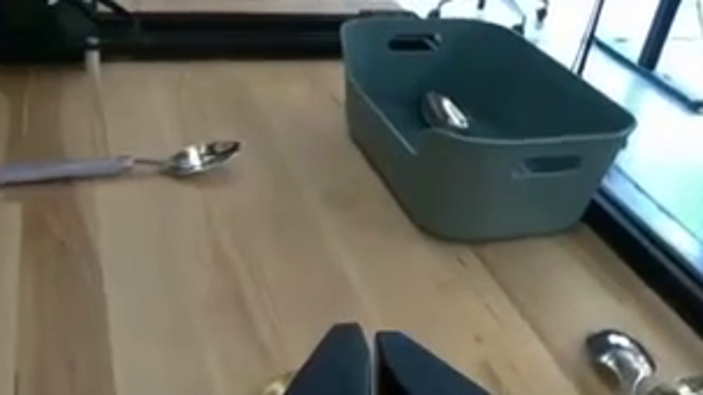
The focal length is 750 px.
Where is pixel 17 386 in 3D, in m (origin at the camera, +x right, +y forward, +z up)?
(-0.152, 0.329, -0.086)

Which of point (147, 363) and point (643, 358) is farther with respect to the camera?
point (643, 358)

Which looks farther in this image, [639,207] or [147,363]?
[639,207]

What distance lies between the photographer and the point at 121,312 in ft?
1.25

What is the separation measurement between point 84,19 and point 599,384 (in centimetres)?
51.1

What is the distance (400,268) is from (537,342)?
9.0 cm

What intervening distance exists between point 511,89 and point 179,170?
26.9 cm

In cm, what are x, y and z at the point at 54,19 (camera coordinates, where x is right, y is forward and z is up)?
(-25.1, 62.7, 15.0)

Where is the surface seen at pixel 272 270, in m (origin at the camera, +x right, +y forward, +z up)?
(-0.046, 0.430, -0.042)

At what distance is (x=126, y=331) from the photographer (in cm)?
37.1

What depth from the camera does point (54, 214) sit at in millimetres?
447

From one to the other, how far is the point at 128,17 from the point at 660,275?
0.50 metres

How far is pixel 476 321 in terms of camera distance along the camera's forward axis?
0.42 m

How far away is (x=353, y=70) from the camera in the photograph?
1.921 ft

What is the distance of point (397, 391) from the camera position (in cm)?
8.4

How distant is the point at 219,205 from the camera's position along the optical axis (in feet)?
1.57

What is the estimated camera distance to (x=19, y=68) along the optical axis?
2.026 feet

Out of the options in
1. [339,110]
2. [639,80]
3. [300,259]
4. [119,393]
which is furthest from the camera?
[639,80]

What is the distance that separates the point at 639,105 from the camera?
316.8 cm

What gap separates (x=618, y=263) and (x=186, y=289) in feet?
0.89

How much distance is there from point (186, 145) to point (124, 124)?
0.182 feet

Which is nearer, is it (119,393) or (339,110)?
(119,393)

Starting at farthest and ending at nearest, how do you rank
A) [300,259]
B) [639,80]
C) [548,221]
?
[639,80]
[548,221]
[300,259]
